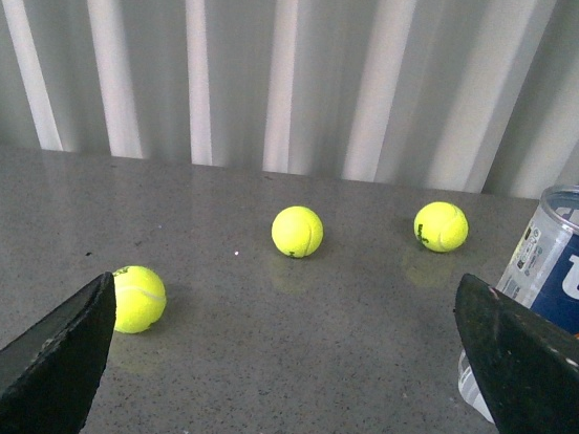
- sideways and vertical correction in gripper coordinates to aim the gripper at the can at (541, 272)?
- right 20.6 centimeters / down 12.2 centimeters
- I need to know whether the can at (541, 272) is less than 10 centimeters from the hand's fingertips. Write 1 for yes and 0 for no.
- 0
